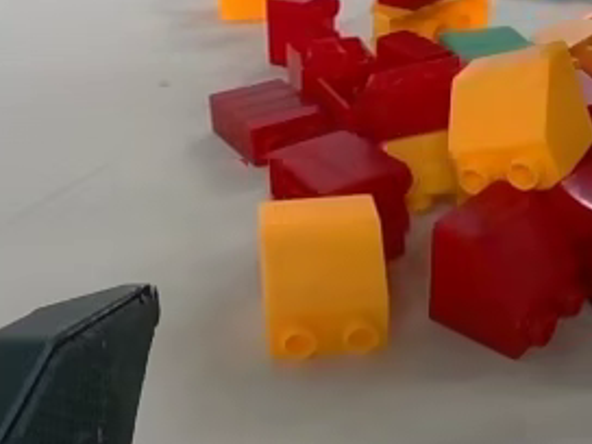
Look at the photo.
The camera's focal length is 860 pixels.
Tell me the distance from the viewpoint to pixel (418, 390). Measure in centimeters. Maybe 22.1 centimeters.
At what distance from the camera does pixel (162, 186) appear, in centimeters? Depth: 32.4 centimeters.
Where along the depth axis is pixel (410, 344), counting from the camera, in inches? It's roughly 9.4 inches from the lens.
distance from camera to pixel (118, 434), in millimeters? Close to 89 millimeters.
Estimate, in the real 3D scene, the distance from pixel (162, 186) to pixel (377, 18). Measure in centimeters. Estimated: 13.1 centimeters.
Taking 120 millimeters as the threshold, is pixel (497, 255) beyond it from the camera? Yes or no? yes
